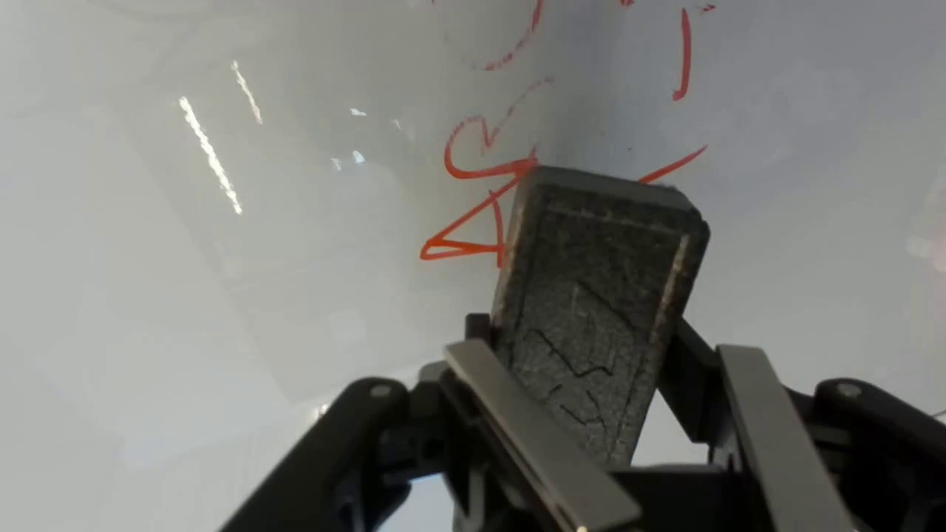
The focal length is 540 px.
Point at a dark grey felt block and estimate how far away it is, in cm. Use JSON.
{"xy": [591, 296], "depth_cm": 13.8}
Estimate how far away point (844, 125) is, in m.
0.248
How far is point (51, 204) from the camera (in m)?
0.210
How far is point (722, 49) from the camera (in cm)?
22.2
